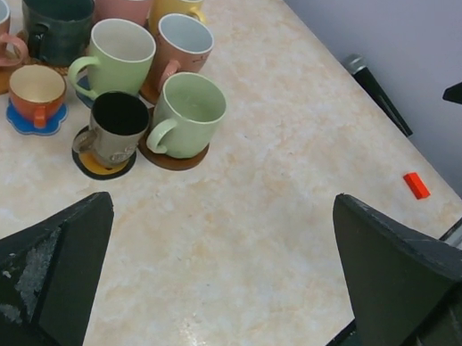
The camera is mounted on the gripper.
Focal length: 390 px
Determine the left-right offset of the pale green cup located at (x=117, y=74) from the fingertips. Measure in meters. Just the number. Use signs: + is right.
-0.129
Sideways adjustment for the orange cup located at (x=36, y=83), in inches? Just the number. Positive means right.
-8.6
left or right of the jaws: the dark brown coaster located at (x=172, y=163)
left
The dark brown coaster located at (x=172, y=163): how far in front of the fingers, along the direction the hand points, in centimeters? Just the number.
25.0
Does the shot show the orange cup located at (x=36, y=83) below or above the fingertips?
Above.
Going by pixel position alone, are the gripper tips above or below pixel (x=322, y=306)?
Above.
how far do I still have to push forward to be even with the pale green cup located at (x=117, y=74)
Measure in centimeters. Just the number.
30.8
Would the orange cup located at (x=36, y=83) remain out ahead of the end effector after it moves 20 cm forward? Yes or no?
Yes.
